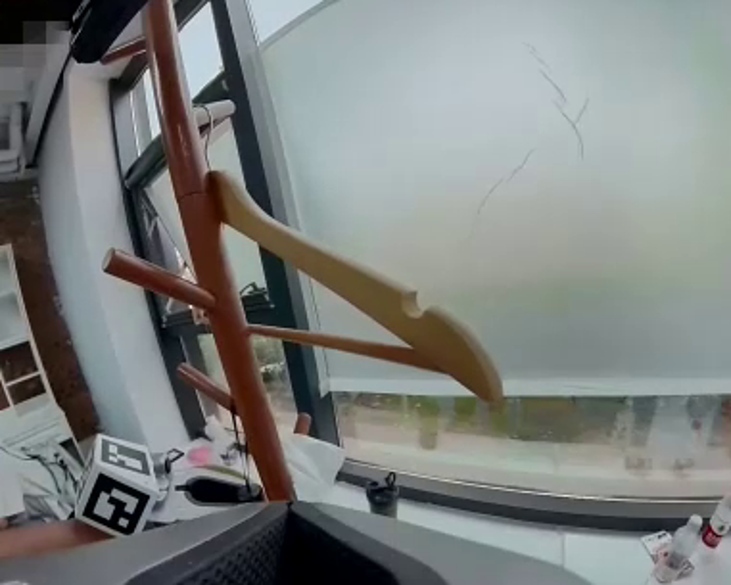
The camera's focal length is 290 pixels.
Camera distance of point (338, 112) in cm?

83.7 cm

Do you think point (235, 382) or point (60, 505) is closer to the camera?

point (235, 382)

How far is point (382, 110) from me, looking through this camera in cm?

78.8 cm

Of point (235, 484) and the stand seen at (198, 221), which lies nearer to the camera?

the stand seen at (198, 221)

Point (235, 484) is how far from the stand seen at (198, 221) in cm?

28.4 cm

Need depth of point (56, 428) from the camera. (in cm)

91.9 cm

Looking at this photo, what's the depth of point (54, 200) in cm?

117.0 cm

